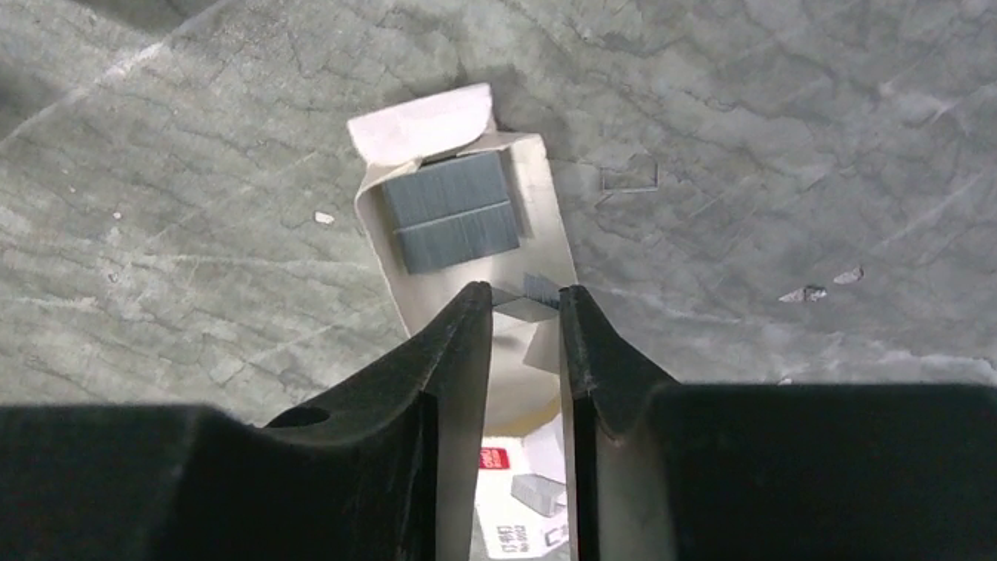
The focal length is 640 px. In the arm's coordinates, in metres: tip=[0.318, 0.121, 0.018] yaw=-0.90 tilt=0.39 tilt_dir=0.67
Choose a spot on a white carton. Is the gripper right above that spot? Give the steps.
White carton: at (440, 126)
Where the gripper would land: (527, 279)
Error right in the image ≈ -0.017 m
Error up in the image ≈ 0.041 m
Image right, in the arm's axes = (cos(yaw), sin(yaw)) = (cos(-0.90), sin(-0.90)) = (0.622, -0.783)
Image up, in the arm's axes = (-sin(yaw), cos(yaw)) = (0.783, 0.622)
Move = error right · image right + error up · image up = -0.017 · (0.622, -0.783) + 0.041 · (0.783, 0.622) = (0.022, 0.039) m
Target = tip + move = (0.318, 0.121) + (0.022, 0.039) = (0.340, 0.160) m
Length of the move = √(0.022² + 0.039²) = 0.045 m
Lined up (within 0.02 m)? 0.045 ≥ 0.02, so no
